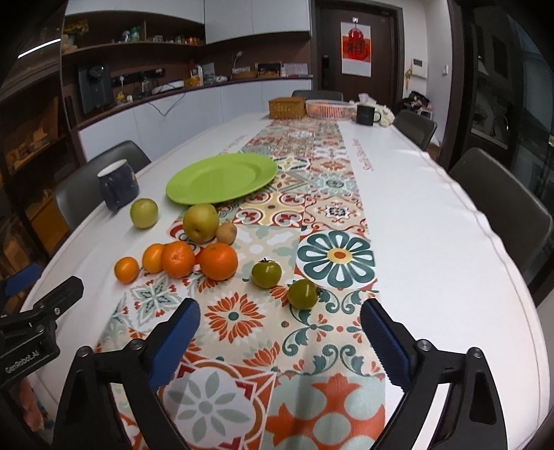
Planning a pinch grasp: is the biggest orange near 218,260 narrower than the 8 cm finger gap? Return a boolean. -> True
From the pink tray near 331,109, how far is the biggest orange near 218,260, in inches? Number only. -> 36.7
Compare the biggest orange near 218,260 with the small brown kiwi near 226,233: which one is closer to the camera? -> biggest orange
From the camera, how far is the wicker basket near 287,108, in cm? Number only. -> 85.7
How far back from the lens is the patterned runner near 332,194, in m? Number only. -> 0.347
